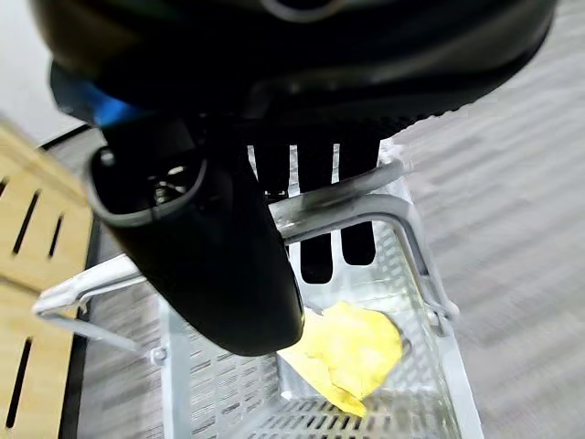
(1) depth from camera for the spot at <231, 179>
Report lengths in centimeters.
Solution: Approximately 6.1 centimeters.
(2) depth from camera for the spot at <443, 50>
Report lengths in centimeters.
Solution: Approximately 4.6 centimeters.
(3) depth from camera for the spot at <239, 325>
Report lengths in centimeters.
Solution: Approximately 8.4 centimeters.
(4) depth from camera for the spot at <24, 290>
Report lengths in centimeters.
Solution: Approximately 71.0 centimeters.
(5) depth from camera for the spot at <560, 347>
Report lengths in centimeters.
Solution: Approximately 51.0 centimeters.
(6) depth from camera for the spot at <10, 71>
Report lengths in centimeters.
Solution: Approximately 137.0 centimeters.
